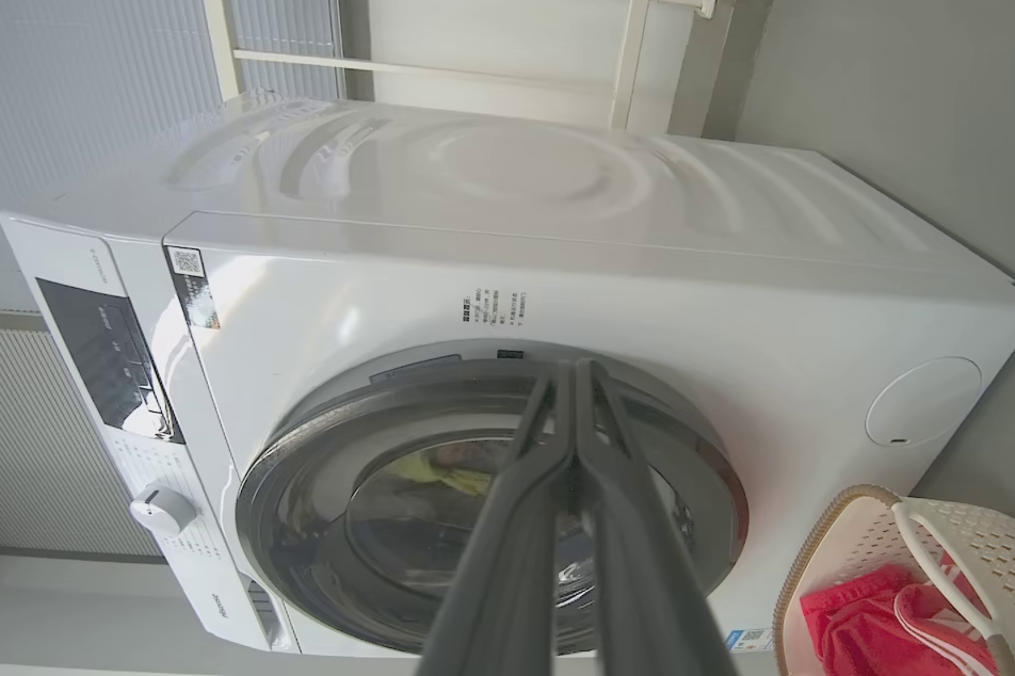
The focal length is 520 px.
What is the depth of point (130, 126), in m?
1.012
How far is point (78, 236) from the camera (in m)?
0.338
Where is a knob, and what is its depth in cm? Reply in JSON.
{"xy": [162, 512], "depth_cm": 46.0}
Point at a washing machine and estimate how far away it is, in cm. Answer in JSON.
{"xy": [324, 272], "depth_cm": 34.8}
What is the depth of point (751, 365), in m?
0.397
